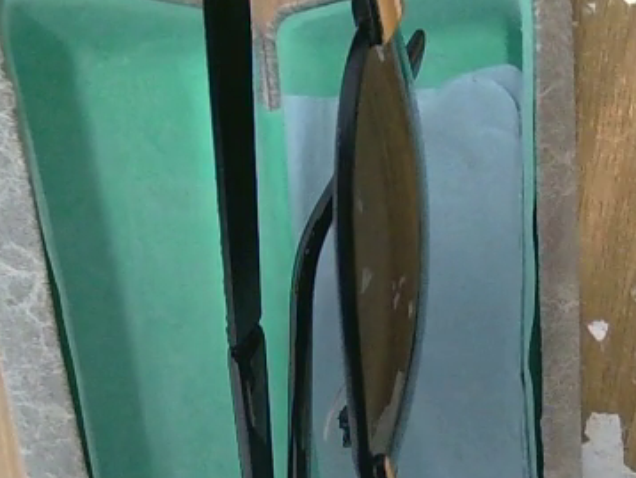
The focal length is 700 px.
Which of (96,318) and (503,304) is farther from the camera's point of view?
(503,304)

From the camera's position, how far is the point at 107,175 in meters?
0.124

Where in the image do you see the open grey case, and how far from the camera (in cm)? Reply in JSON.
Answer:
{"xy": [127, 288], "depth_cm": 12.7}

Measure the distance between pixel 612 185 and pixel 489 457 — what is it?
67 mm

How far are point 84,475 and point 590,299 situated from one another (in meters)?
0.101

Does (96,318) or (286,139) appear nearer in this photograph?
(96,318)

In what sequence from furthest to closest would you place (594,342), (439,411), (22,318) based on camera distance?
1. (439,411)
2. (594,342)
3. (22,318)

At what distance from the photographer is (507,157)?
0.138 meters

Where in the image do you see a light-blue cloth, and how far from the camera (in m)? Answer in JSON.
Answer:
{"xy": [482, 342], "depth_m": 0.150}

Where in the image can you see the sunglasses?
[382, 235]

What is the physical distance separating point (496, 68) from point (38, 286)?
9.1 cm

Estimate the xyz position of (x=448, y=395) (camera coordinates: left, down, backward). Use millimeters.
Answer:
(-30, 36, -158)

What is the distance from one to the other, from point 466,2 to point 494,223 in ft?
0.140

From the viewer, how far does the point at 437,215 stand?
15.2cm

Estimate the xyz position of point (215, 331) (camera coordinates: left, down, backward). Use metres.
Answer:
(0.021, 0.019, -0.144)

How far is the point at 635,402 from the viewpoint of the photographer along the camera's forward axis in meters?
0.134

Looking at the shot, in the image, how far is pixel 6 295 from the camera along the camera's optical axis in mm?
118

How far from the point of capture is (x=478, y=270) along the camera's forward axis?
14.7 centimetres

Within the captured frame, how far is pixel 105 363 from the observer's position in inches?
4.84

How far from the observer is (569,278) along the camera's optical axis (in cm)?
13.2
